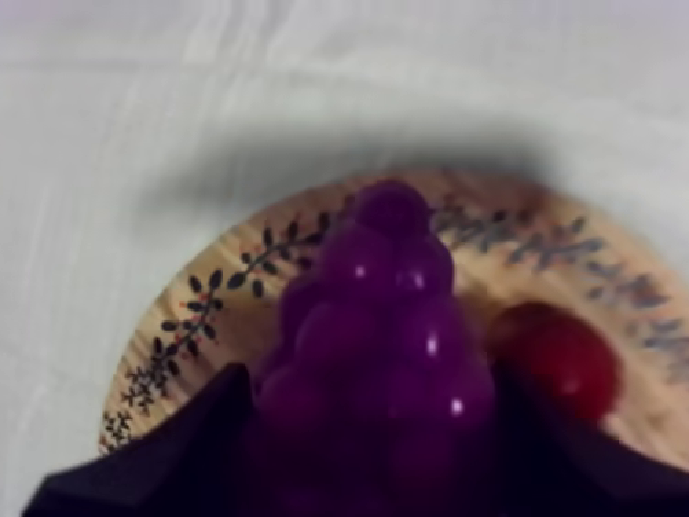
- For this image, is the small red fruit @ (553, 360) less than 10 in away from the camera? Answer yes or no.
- Yes.
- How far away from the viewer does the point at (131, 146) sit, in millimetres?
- 247 mm.
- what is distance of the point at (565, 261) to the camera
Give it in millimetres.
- 199 mm.
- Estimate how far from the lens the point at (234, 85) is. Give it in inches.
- 9 in.
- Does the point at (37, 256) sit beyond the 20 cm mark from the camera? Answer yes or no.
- Yes.
